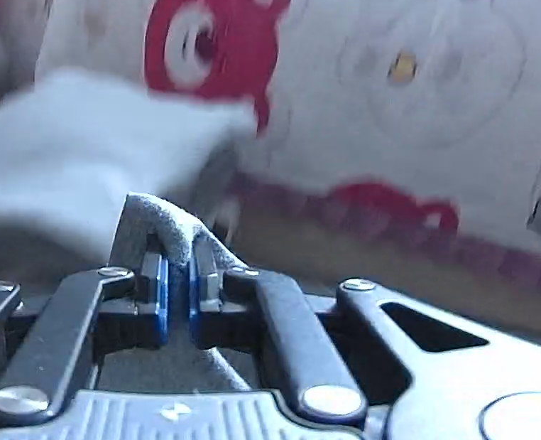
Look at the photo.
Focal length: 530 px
Question: Which sits in front relative to the camera, pixel (419, 138) or pixel (436, 360)?
Answer: pixel (436, 360)

Question: From where this photo was taken, how far away is pixel (106, 8)?
Answer: 72.1 cm

Question: Checking: how far is pixel (436, 360) from pixel (106, 8)?
Answer: 77.6 cm

Question: Checking: how far is pixel (385, 217) from my camera right now?
Answer: 70.6 cm

Question: If I'm looking through this camera, how far away is pixel (455, 96)?
Answer: 62.5 cm

Question: Is pixel (346, 138) out past 170 cm from the camera?
Answer: no

Question: Guess how far pixel (91, 30) is from the lens.
Answer: 73.6 cm

